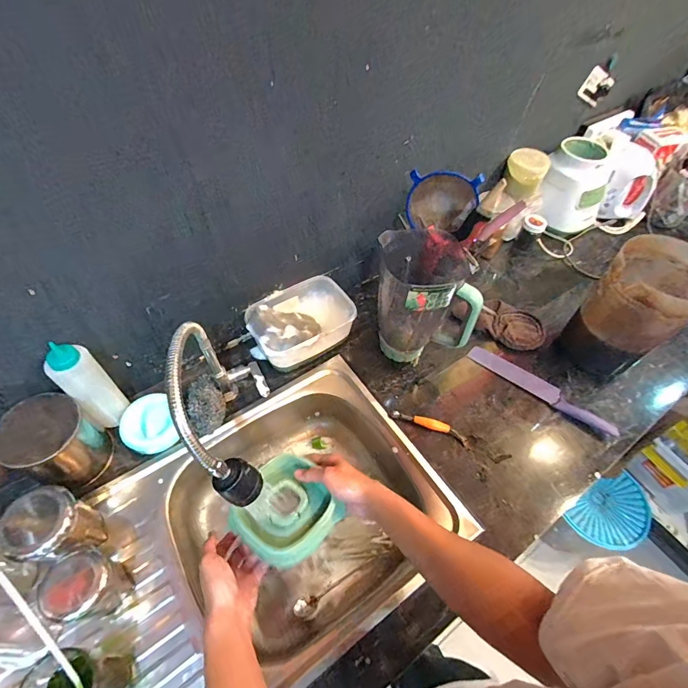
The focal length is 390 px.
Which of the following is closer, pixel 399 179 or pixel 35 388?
pixel 35 388

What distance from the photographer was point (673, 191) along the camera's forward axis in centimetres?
104.0

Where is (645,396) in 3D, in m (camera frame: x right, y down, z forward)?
(0.615, 0.107, 0.787)

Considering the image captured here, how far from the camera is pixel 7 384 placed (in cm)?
56.7

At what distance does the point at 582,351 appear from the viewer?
0.776 metres

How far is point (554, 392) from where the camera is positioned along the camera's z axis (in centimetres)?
75.4

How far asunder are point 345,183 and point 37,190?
0.440 metres

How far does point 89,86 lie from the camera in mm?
419

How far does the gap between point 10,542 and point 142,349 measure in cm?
30.9

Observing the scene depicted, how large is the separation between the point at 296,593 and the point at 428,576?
0.958 ft

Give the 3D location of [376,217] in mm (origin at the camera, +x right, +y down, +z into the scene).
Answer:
(67, -260, 791)

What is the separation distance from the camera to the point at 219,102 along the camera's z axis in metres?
0.479

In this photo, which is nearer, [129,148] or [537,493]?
[129,148]

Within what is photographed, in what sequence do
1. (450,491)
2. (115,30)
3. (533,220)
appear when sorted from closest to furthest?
(115,30)
(450,491)
(533,220)

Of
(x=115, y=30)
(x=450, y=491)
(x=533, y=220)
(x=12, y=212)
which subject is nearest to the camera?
(x=115, y=30)

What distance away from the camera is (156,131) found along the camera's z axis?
1.517 feet

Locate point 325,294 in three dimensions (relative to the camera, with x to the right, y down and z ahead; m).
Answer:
(-0.040, -0.108, 0.839)

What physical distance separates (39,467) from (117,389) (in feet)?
0.505

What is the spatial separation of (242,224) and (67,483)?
1.618ft

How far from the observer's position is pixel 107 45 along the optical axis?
0.404 meters

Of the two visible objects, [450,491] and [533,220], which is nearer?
[450,491]

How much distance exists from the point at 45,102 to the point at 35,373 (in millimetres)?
366

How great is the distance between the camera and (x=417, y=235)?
787 mm
